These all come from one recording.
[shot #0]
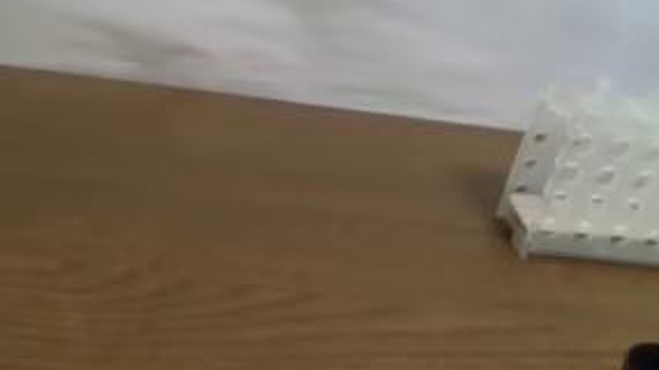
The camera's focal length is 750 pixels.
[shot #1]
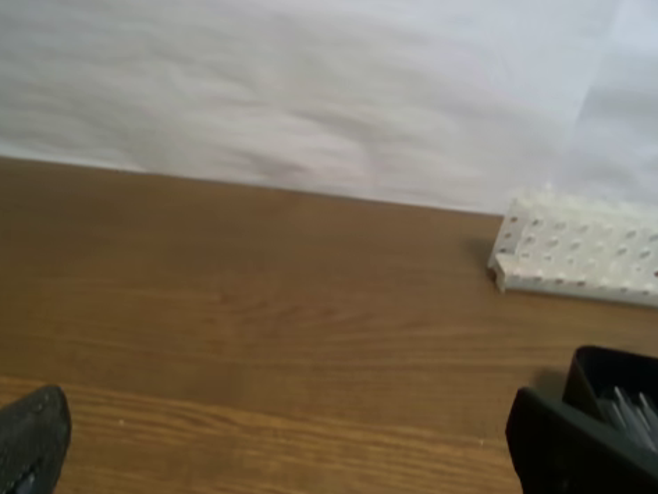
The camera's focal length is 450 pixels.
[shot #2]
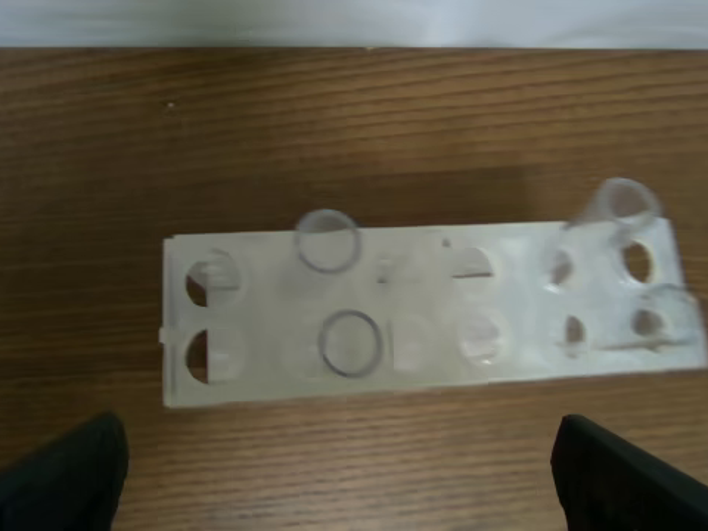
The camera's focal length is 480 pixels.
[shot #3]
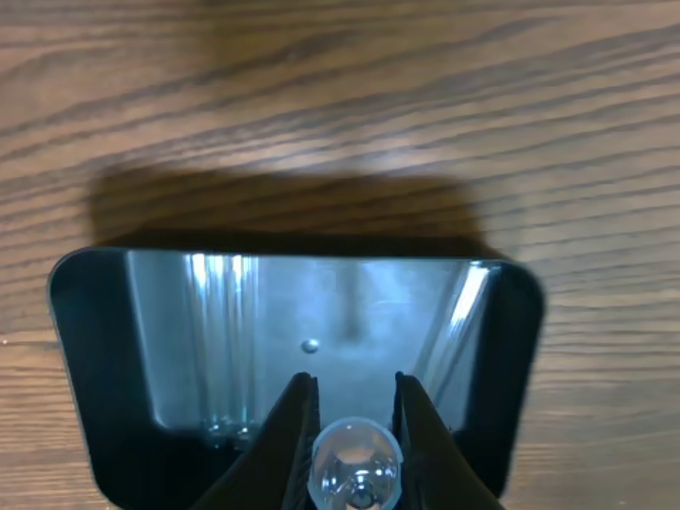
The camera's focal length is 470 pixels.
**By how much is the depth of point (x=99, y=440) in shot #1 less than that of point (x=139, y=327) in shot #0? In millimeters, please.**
99 millimetres

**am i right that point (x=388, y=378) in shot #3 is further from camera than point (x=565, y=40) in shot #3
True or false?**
true

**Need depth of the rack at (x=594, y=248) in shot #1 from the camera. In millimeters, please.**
471 millimetres

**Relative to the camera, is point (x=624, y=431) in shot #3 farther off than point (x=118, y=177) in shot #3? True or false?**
true

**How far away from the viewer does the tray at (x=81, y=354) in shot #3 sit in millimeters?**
192 millimetres

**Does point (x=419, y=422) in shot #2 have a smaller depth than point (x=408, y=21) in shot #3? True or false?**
false

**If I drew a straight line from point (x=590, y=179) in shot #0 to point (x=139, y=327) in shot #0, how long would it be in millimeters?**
287 millimetres

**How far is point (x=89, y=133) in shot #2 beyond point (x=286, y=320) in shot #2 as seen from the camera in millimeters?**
95 millimetres

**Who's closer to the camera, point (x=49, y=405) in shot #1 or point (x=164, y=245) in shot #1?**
point (x=49, y=405) in shot #1

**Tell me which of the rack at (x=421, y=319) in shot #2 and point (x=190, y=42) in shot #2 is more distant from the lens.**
point (x=190, y=42) in shot #2

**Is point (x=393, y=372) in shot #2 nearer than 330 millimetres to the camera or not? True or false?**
true

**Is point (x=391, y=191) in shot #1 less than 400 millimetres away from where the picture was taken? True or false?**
false

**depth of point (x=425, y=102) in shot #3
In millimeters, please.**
187 millimetres

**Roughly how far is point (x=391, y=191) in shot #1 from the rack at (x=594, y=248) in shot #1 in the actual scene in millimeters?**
254 millimetres

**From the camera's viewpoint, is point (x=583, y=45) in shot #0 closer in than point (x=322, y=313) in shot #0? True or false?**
false

